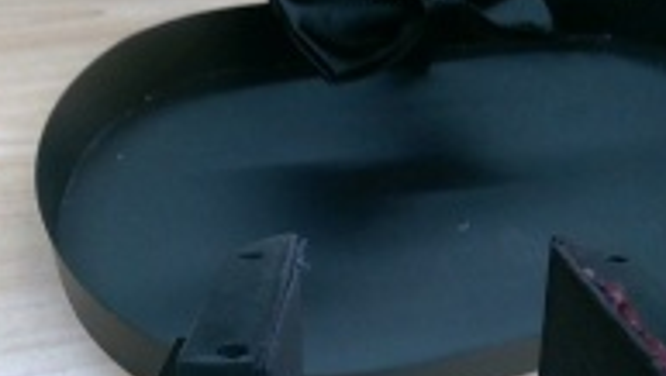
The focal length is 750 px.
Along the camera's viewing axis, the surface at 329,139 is 28.1 cm out.
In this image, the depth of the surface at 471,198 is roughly 26.9 cm.
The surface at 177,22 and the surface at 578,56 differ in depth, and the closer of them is the surface at 177,22.
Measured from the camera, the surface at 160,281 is 23.2 cm away.
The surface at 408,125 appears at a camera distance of 29.0 cm.
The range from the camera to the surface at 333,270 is 24.1 cm.
